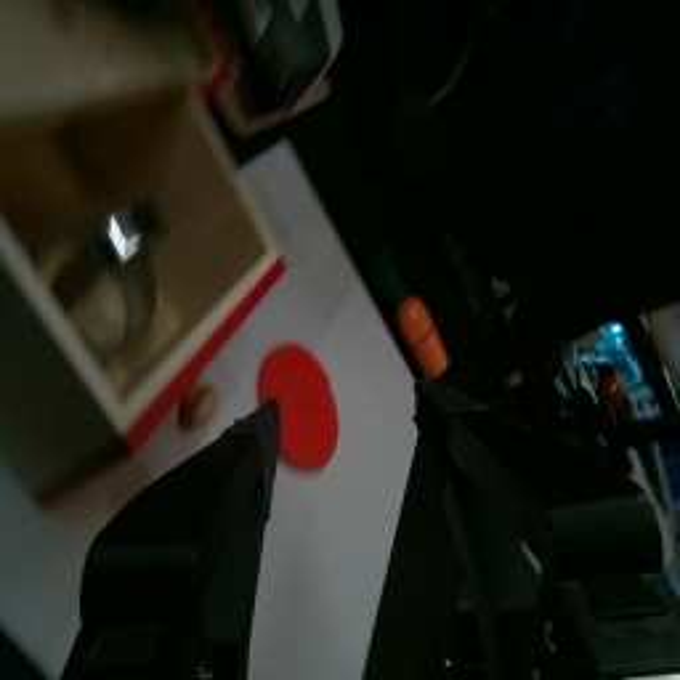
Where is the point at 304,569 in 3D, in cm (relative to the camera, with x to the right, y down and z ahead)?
(-2.4, 10.5, 25.9)

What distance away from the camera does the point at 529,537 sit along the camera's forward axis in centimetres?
7.9

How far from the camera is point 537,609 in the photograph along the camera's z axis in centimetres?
7.9

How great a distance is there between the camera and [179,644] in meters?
0.067

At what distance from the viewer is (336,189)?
0.431 meters

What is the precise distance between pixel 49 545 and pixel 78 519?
0.040 feet

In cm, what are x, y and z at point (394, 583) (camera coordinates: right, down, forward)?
(4.0, 13.7, 31.8)

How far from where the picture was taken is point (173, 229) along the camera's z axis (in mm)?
217

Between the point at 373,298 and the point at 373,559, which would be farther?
the point at 373,298

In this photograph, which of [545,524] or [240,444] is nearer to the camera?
[545,524]

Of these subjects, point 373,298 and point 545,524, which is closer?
point 545,524

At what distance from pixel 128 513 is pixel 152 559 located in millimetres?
13

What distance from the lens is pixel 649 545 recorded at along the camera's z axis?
72mm

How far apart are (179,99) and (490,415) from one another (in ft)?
0.558

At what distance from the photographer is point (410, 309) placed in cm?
44.2

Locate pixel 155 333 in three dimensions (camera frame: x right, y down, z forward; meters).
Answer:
(-0.102, -0.005, 0.224)

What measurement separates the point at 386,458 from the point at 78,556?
240 mm

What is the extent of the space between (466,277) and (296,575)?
1.719ft

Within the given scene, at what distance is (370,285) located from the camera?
43.1 cm

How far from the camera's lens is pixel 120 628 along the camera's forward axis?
69 millimetres

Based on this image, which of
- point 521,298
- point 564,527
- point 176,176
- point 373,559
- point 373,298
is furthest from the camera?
point 521,298

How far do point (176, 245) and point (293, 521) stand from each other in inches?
5.66

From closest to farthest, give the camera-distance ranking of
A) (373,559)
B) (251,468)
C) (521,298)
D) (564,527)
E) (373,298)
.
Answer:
(564,527)
(251,468)
(373,559)
(373,298)
(521,298)
